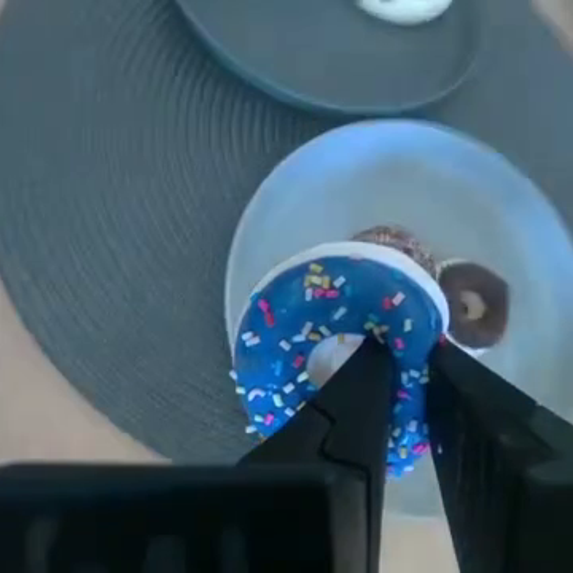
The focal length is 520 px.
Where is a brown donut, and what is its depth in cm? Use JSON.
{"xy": [475, 288], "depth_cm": 25.8}
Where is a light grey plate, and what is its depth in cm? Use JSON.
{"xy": [398, 172], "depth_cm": 28.6}
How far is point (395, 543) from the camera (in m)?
0.238
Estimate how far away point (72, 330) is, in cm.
21.6
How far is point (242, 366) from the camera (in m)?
0.107
